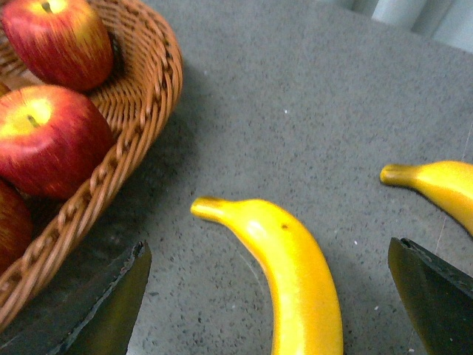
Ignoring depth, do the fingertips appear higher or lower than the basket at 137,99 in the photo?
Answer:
Lower
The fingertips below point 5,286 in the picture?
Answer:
No
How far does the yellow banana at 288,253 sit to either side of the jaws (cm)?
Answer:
Right by 2.2 centimetres
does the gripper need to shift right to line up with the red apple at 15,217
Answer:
No
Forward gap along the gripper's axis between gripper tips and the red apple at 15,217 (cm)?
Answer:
~5.8 centimetres
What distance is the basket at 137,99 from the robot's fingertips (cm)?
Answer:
~21.5 centimetres
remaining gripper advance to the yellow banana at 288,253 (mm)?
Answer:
~53 millimetres
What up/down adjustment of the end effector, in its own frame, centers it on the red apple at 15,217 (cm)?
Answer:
Down by 3.3 centimetres
